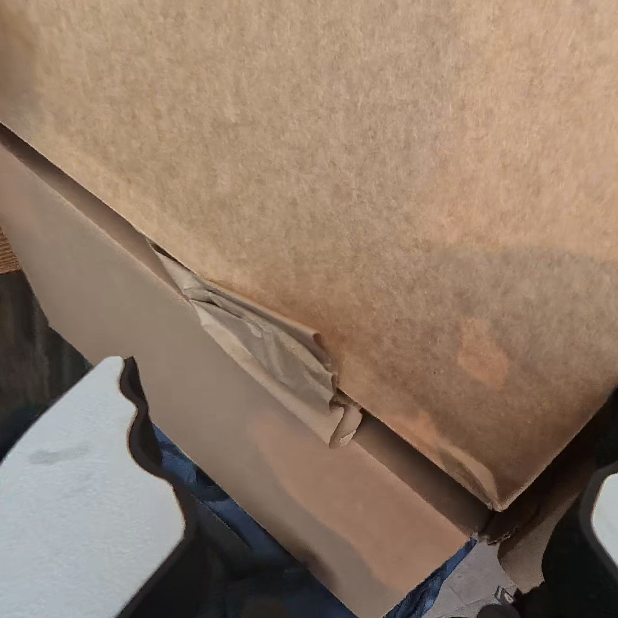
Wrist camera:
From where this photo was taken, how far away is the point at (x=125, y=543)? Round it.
Approximately 0.07 m.
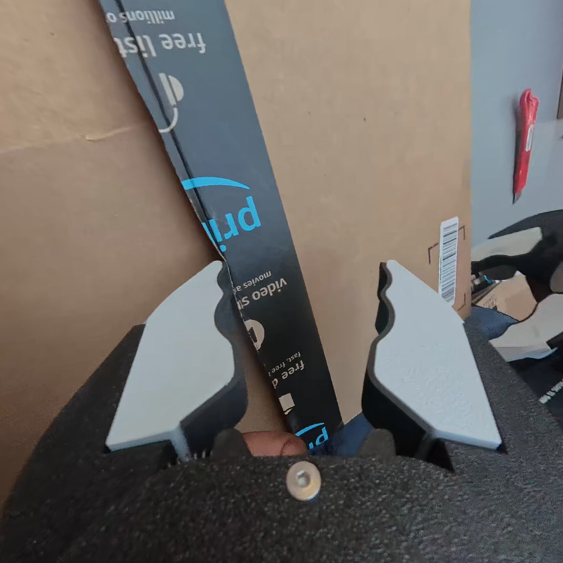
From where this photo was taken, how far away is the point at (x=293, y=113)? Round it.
Approximately 0.15 m.
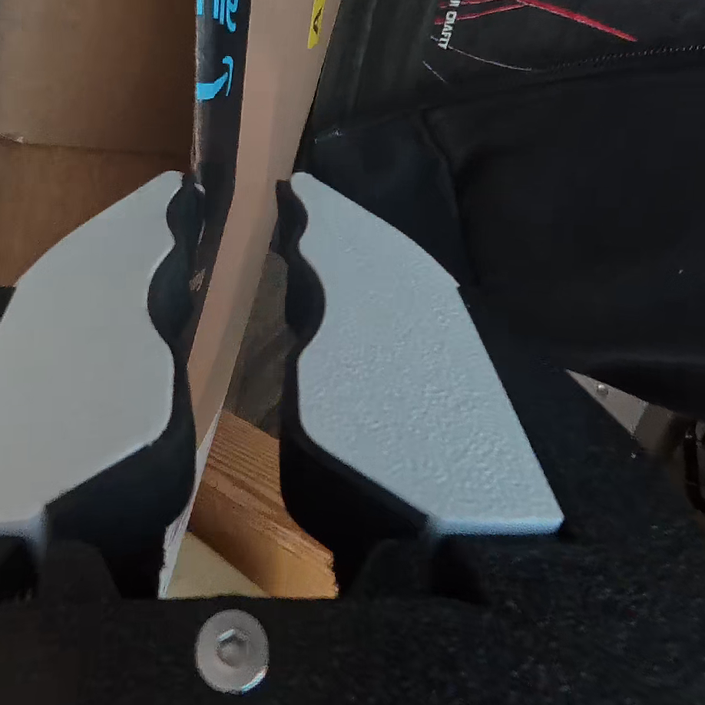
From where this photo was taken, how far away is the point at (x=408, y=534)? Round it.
Approximately 0.07 m.
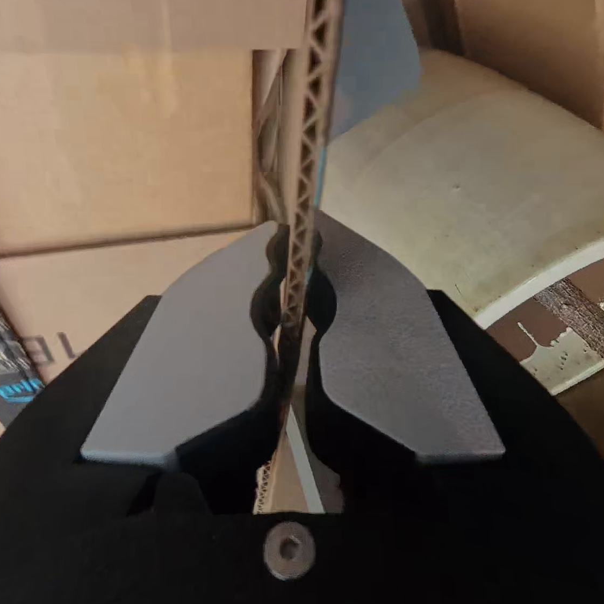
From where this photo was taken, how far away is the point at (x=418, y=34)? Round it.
Approximately 1.06 m.
